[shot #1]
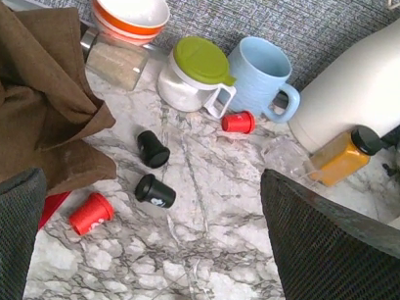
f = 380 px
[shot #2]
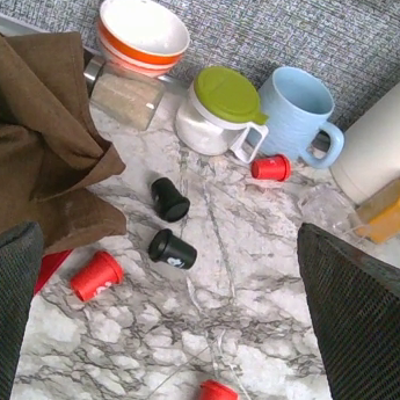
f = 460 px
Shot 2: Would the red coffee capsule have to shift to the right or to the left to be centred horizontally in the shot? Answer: right
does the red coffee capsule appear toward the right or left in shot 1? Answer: left
